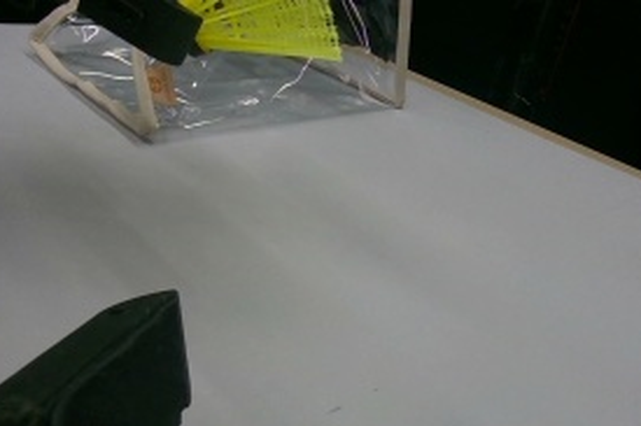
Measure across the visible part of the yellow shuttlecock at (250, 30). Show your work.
Physical size ~ 5.6 cm
Edge pixels: (201, 30), (334, 30)
Apparent size = 334 - 201 = 133 px
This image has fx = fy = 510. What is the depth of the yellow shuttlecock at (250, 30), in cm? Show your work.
Distance from the camera = focal length * physical size / apparent size = 510 * 5.6 / 133 = 21.5 cm
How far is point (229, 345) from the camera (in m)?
0.202
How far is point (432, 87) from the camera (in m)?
0.568
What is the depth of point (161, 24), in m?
0.194
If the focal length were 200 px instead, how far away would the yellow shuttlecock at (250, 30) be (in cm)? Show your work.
Distance from the camera = focal length * physical size / apparent size = 200 * 5.6 / 133 = 8.4 cm
